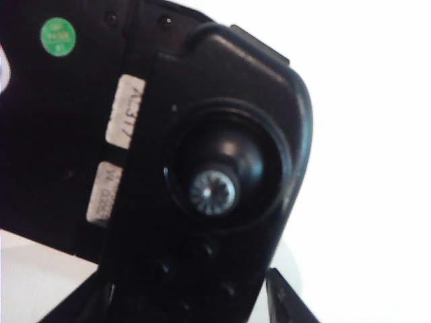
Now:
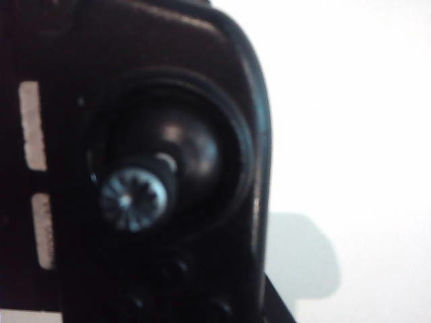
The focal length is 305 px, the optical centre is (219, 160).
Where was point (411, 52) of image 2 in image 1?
out of view
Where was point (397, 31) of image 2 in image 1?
out of view
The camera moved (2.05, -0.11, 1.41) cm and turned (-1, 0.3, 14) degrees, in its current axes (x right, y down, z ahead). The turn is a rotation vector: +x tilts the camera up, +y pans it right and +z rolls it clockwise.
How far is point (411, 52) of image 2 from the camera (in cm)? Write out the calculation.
Same point in image 1: out of view, so can't triangulate
Depth by eye ≈ 8.8 cm
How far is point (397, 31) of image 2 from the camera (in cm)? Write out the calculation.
Same point in image 1: out of view, so can't triangulate
Depth by eye ≈ 8.6 cm
